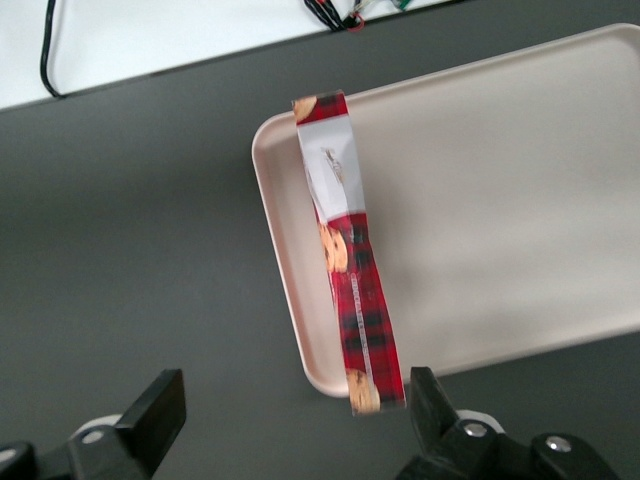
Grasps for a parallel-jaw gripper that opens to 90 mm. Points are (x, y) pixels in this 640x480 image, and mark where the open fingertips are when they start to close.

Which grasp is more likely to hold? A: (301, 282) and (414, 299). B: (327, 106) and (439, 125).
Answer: A

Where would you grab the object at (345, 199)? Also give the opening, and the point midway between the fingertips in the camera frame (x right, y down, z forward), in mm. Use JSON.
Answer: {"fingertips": [[311, 256], [384, 242]], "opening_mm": 55, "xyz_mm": [19, 3, 289]}

